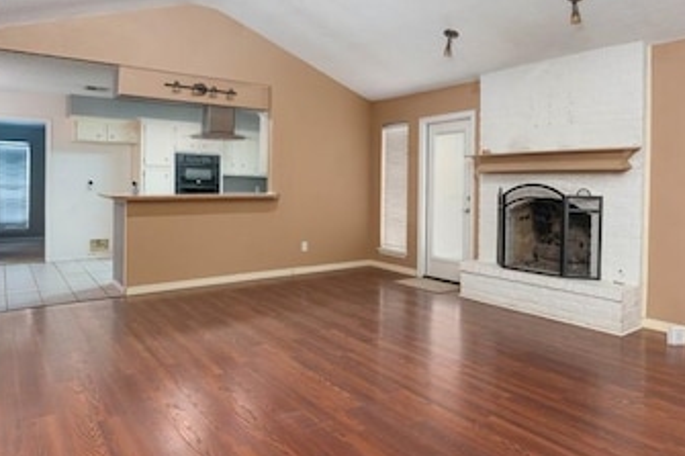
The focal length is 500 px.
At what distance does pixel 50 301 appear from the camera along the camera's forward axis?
513 centimetres

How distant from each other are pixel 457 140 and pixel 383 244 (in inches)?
74.0

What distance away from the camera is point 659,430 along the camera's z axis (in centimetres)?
253

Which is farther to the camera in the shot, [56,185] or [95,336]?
[56,185]

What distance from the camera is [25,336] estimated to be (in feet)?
13.4

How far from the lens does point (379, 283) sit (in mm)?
6139

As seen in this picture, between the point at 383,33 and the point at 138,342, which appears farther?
the point at 383,33

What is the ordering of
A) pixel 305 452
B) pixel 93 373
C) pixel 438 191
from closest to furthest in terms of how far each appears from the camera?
pixel 305 452, pixel 93 373, pixel 438 191

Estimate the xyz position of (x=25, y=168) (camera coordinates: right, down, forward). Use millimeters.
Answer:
(-5722, -1132, 9383)

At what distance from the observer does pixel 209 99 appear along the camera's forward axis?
5789mm

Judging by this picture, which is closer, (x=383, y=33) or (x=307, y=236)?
(x=383, y=33)

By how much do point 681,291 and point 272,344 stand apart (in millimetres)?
3313

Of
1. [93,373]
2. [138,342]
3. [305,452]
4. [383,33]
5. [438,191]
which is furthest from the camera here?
[438,191]

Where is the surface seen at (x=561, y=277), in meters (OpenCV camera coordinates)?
(2.08, 0.44, 4.70)

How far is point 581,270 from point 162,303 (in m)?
4.06

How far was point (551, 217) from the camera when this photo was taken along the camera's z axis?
4.97 m

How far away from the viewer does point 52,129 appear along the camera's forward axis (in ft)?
24.4

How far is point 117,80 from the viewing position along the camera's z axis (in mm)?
5237

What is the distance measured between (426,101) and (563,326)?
3272 millimetres

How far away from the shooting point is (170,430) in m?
2.59

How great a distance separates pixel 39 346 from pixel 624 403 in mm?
3887

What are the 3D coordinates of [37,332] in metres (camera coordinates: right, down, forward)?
(-2.38, 0.79, 4.18)

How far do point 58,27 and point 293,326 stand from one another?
3.67 meters
